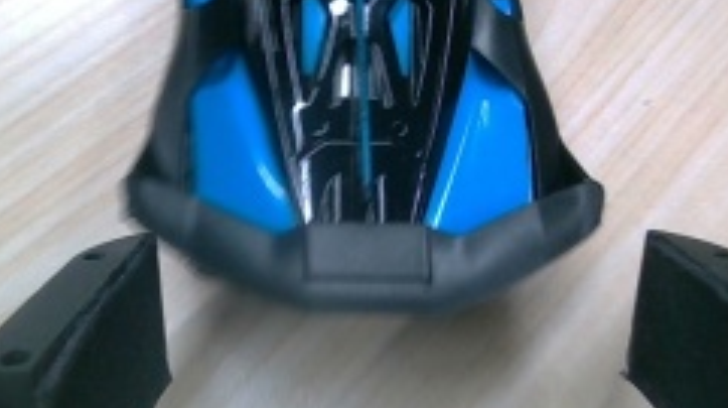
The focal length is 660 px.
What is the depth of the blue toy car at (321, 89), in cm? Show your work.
Real span ≈ 6.2 cm
Edges: (164, 89), (542, 89)
Apparent span = 542 - 164 = 378 px
Distance = focal length * real span / apparent span = 660 * 6.2 / 378 = 10.8 cm
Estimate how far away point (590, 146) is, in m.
0.137
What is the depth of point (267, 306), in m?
0.120
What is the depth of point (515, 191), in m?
0.101
